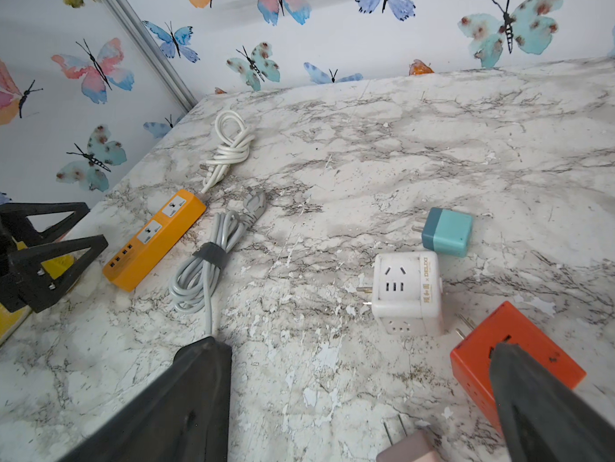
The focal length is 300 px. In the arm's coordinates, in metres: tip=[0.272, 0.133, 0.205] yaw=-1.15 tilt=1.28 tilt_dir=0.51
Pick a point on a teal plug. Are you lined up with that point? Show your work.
Teal plug: at (446, 230)
Going straight down, the gripper lands at: (417, 454)
Error right in the image ≈ 0.061 m
Error up in the image ≈ 0.170 m
Image right, in the arm's axes = (cos(yaw), sin(yaw)) = (cos(-1.15), sin(-1.15)) = (0.408, -0.913)
Image up, in the arm's axes = (-sin(yaw), cos(yaw)) = (0.913, 0.408)
Move = error right * image right + error up * image up = 0.061 * (0.408, -0.913) + 0.170 * (0.913, 0.408) = (0.180, 0.014) m
New position = tip + move = (0.272, 0.133) + (0.180, 0.014) = (0.452, 0.147) m
Length of the move = sqrt(0.180^2 + 0.014^2) = 0.181 m
Lined up (within 0.02 m)? 0.181 >= 0.02, so no
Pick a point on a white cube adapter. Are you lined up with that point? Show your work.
White cube adapter: at (406, 289)
Going straight down, the gripper lands at: (417, 454)
Error right in the image ≈ 0.012 m (as if seen from straight overhead; perspective puts the point's pixel left of the landing spot)
Error up in the image ≈ 0.099 m
Image right, in the arm's axes = (cos(yaw), sin(yaw)) = (cos(-1.15), sin(-1.15)) = (0.408, -0.913)
Image up, in the arm's axes = (-sin(yaw), cos(yaw)) = (0.913, 0.408)
Move = error right * image right + error up * image up = 0.012 * (0.408, -0.913) + 0.099 * (0.913, 0.408) = (0.095, 0.029) m
New position = tip + move = (0.272, 0.133) + (0.095, 0.029) = (0.367, 0.162) m
Length of the move = sqrt(0.095^2 + 0.029^2) = 0.099 m
Lined up (within 0.02 m)? 0.099 >= 0.02, so no
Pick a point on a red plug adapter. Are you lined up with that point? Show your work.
Red plug adapter: at (539, 346)
Going straight down, the gripper lands at: (417, 454)
Error right in the image ≈ 0.093 m
Error up in the image ≈ 0.045 m
Image right, in the arm's axes = (cos(yaw), sin(yaw)) = (cos(-1.15), sin(-1.15)) = (0.408, -0.913)
Image up, in the arm's axes = (-sin(yaw), cos(yaw)) = (0.913, 0.408)
Move = error right * image right + error up * image up = 0.093 * (0.408, -0.913) + 0.045 * (0.913, 0.408) = (0.079, -0.067) m
New position = tip + move = (0.272, 0.133) + (0.079, -0.067) = (0.351, 0.066) m
Length of the move = sqrt(0.079^2 + (-0.067)^2) = 0.104 m
Lined up (within 0.02 m)? 0.104 >= 0.02, so no
